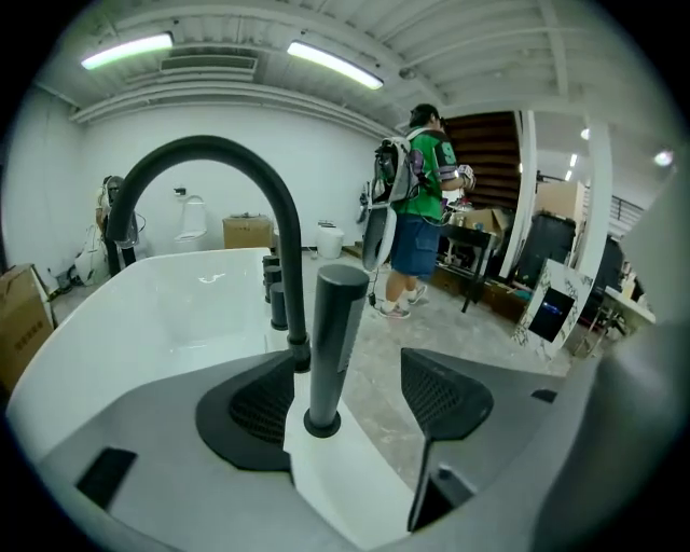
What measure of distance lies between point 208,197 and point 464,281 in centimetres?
382.2

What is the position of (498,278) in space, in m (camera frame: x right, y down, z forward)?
(1.933, 0.062, 1.671)

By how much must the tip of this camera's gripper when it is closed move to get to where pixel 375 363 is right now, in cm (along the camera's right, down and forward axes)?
(14.8, 48.0, 77.4)

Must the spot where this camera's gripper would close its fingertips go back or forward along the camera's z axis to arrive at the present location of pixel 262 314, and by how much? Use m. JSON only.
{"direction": "forward", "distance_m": 0.227}

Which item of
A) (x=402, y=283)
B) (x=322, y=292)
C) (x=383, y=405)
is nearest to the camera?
(x=322, y=292)

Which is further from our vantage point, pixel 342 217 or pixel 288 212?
pixel 342 217

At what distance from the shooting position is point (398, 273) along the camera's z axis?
3.722ft

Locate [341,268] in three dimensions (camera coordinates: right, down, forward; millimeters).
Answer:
(-4, -3, 86)

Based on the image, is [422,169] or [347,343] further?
[422,169]

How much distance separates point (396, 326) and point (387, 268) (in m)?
1.41

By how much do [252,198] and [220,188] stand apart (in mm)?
532

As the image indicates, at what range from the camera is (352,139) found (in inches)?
104.18

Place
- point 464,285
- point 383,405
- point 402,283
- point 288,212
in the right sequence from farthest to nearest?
point 464,285 > point 402,283 > point 383,405 > point 288,212

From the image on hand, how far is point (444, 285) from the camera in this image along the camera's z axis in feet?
6.85

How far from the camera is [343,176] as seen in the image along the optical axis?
2.87 meters

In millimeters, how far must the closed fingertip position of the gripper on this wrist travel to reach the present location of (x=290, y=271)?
111

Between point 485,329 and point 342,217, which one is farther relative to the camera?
point 342,217

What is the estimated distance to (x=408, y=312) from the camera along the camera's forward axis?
1.38 metres

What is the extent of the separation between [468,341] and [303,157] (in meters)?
3.34

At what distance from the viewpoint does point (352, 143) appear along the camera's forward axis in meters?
2.68

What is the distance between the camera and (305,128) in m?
2.18

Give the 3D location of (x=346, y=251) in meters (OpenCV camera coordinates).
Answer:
(-0.055, -0.447, 3.241)

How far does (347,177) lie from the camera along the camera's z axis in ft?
9.61

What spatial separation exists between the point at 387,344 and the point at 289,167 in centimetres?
288.0

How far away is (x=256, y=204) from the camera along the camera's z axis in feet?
7.49

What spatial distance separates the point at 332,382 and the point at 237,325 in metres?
0.90

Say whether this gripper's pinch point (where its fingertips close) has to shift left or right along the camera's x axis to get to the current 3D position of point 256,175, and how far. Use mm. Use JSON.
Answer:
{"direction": "left", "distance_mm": 94}
